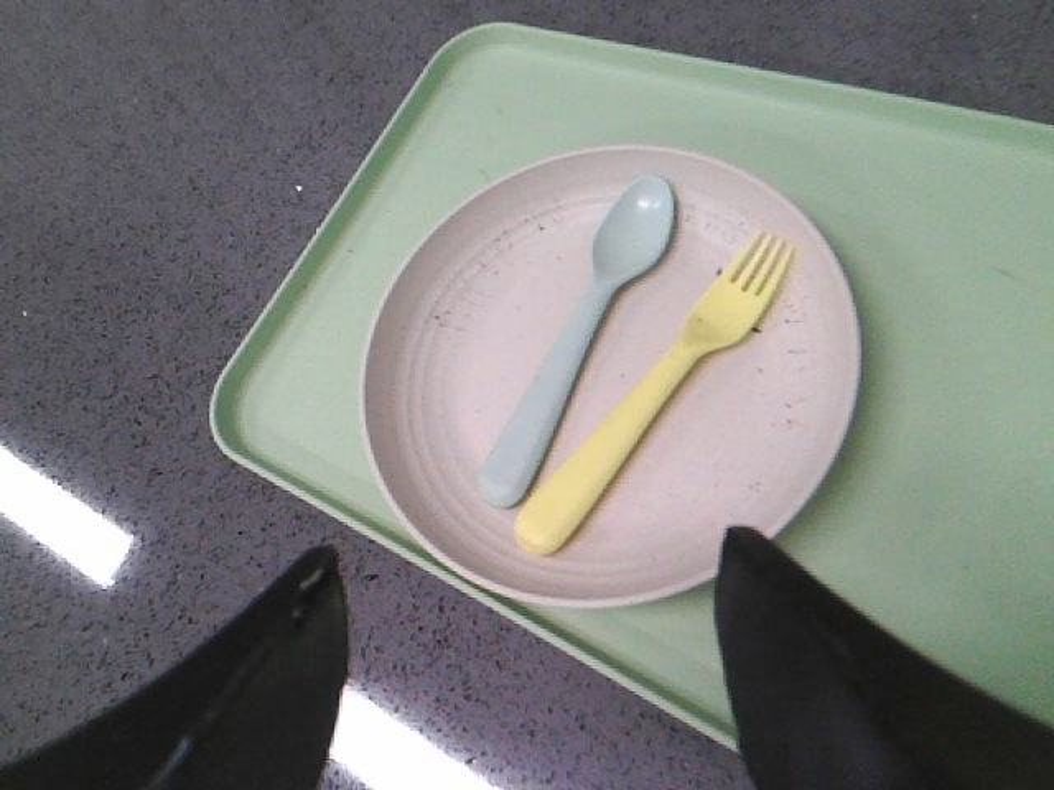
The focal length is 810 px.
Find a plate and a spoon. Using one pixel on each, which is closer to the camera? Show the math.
Plate: at (745, 443), depth ≈ 31.6 cm
Spoon: at (631, 242), depth ≈ 35.3 cm
Comparison: 31.6 < 35.3
Closer to the camera: plate
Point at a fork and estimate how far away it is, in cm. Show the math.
Pixel: (733, 303)
Edge pixels: (522, 546), (788, 241)
Size in pixels = sqrt((788 - 522)^2 + (546 - 241)^2) = 405 px
Physical size ≈ 16.6 cm
Distance from the camera = focal length * physical size / size in pixels = 810 * 16.6 / 405 = 33.2 cm
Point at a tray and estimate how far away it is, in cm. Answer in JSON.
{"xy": [924, 525], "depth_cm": 28.5}
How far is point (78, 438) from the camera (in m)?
0.412
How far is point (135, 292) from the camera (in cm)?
44.3
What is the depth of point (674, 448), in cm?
32.2
